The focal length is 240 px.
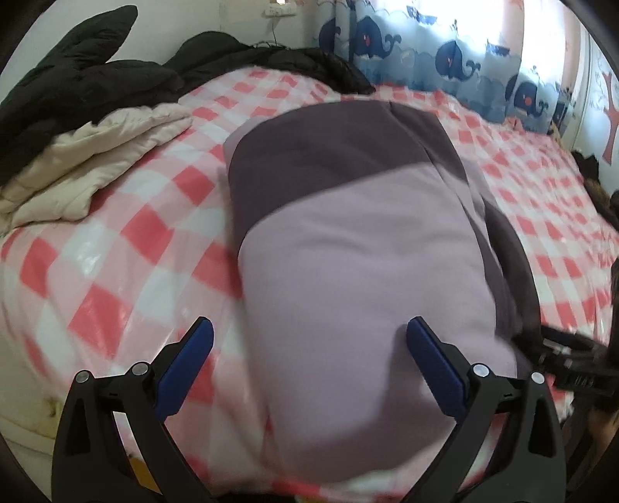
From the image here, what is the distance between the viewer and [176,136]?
357mm

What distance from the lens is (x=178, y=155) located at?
326 millimetres

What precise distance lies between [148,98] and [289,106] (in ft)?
1.406

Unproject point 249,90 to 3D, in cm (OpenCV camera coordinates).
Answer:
(-18.1, -50.0, 59.8)

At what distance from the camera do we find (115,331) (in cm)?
16.0

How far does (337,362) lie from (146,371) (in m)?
0.080

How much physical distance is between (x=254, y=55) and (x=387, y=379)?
96.3 centimetres

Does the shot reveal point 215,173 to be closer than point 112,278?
No

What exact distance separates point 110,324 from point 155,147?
0.968 ft

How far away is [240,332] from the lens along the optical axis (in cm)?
21.9

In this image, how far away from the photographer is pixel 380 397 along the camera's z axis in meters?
0.091

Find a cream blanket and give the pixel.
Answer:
(84, 170)

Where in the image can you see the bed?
(127, 240)

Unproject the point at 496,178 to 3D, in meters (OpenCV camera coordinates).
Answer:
(0.585, -0.235, 0.548)

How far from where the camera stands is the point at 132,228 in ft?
0.702

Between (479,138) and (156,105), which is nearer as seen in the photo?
(156,105)

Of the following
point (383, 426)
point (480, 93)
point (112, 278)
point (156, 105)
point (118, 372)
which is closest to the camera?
point (383, 426)

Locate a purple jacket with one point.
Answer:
[359, 248]

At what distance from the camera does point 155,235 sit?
240mm

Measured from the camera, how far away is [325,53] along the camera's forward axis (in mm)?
773
